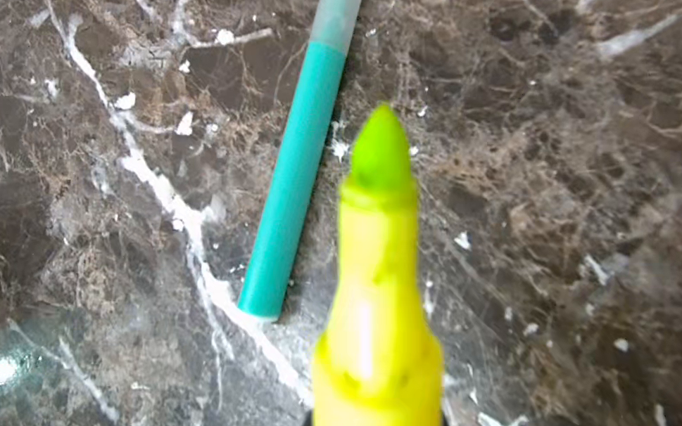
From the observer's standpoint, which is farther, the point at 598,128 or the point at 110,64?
the point at 110,64

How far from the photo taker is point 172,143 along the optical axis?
0.691 feet

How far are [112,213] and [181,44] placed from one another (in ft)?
0.25

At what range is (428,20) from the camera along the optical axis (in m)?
0.16

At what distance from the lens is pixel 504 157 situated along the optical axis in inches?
5.85

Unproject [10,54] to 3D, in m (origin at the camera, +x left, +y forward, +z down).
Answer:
(0.180, 0.266, -0.083)

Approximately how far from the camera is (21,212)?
24.9cm

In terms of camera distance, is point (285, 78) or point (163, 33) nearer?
point (285, 78)

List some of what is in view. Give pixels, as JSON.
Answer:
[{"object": "yellow pen", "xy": [379, 330]}]

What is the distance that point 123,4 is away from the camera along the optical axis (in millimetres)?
232

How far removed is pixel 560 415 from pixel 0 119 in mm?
295

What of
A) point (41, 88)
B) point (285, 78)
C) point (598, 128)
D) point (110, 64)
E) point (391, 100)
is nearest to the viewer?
point (598, 128)

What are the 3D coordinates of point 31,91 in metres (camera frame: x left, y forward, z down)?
(0.161, 0.256, -0.061)

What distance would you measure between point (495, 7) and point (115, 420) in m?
0.21

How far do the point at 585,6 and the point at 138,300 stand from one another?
0.660 feet

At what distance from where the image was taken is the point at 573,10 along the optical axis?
14.2 cm

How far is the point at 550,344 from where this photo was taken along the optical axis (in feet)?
0.46

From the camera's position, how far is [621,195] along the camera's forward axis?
13.3cm
